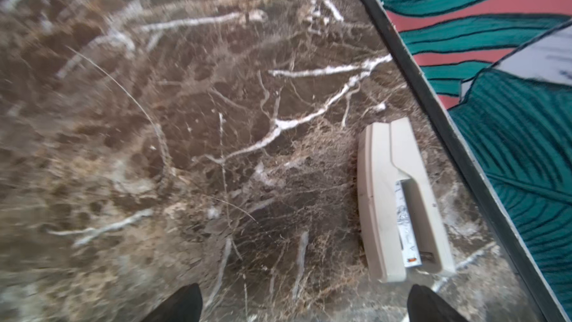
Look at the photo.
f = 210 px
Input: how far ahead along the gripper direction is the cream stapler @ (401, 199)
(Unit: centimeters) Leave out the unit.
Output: 6.1
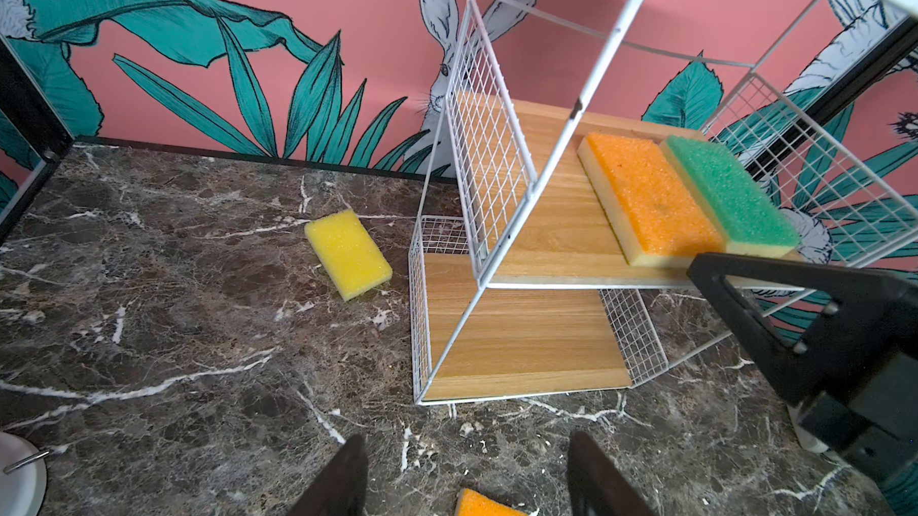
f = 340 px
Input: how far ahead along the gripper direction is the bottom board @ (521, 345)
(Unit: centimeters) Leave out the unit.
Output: 29.3
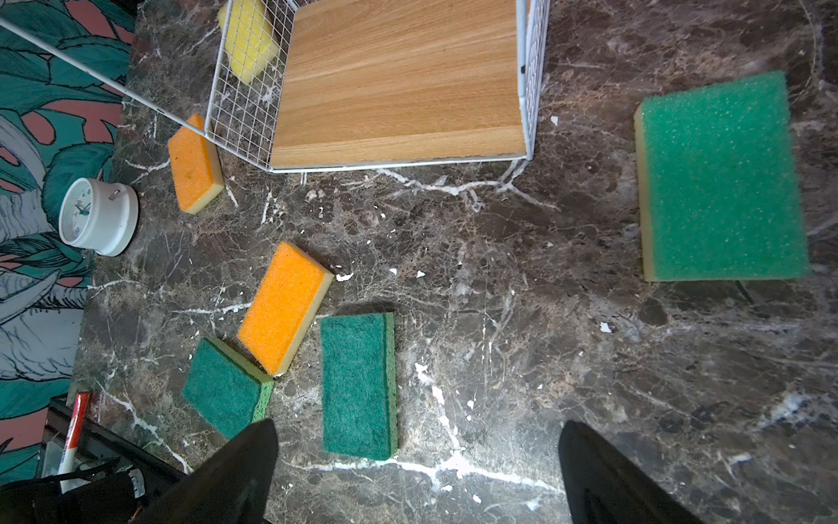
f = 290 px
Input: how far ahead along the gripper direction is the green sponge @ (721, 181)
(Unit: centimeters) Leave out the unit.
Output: 12.5
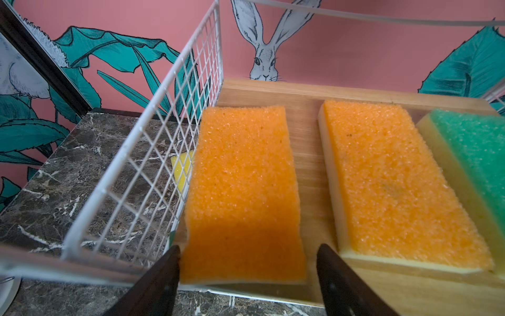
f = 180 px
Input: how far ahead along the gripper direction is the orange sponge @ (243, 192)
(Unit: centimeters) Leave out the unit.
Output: 2.5
